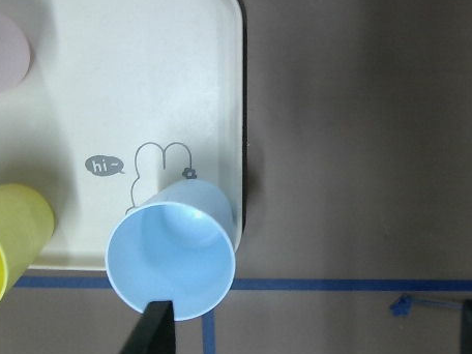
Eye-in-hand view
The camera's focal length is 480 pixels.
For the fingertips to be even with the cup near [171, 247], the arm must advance 190 millimeters.
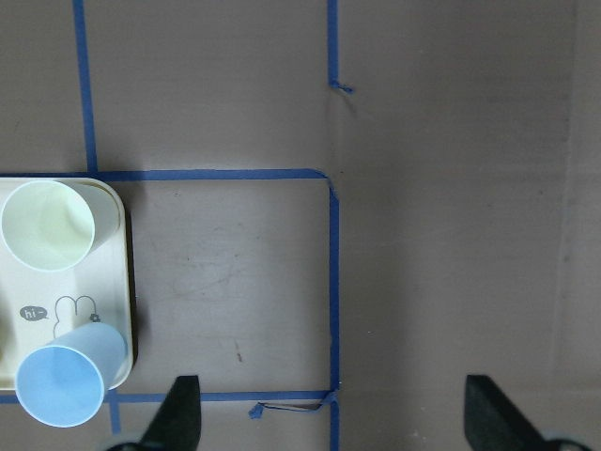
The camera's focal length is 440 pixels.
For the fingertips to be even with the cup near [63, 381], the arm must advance 253 millimeters.
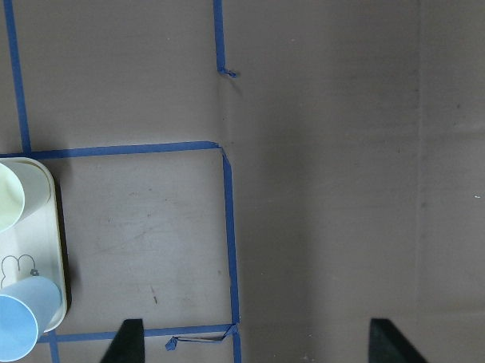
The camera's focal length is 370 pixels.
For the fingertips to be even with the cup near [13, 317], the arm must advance 279 millimeters.
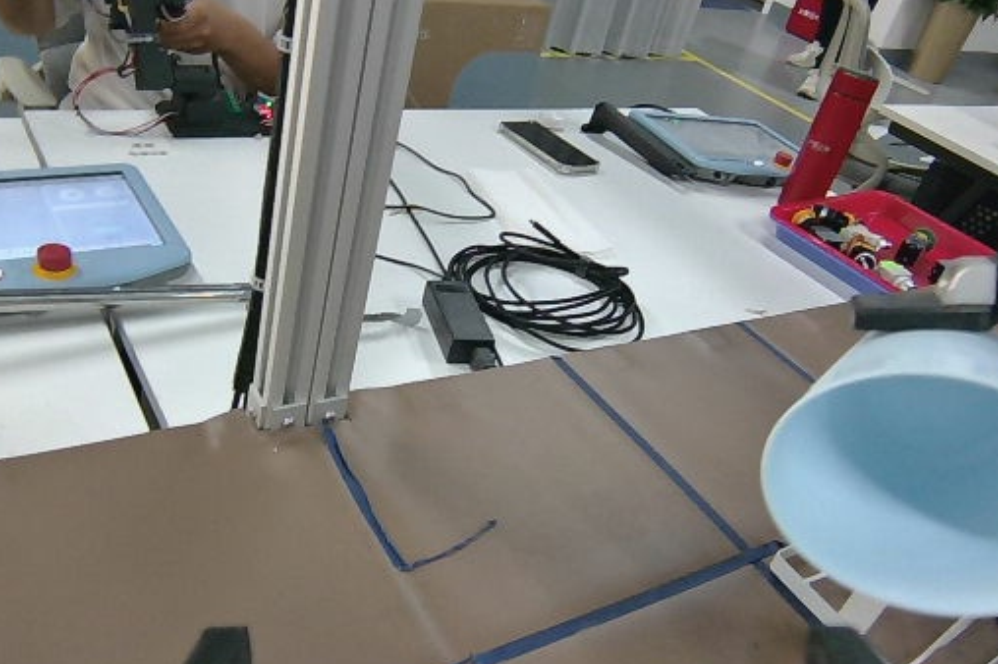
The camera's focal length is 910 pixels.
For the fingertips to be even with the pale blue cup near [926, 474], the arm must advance 174 millimeters.
